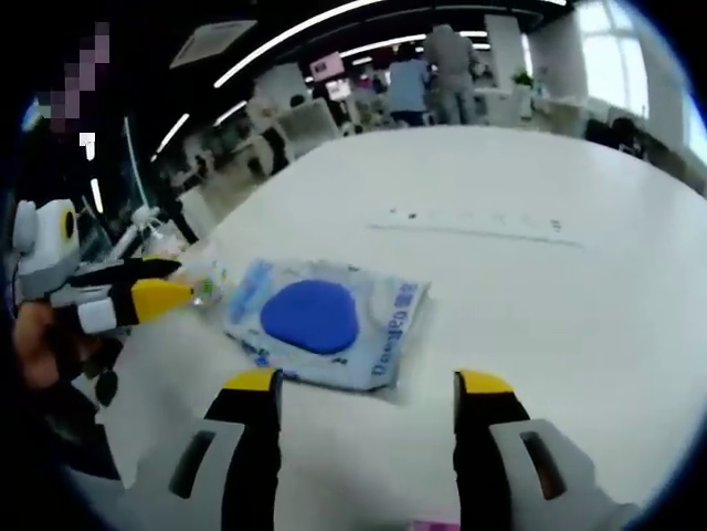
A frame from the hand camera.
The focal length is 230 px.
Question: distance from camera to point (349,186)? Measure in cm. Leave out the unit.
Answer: 44.1

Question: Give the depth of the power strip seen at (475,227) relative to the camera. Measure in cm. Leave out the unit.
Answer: 26.2

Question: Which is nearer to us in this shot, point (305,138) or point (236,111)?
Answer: point (305,138)

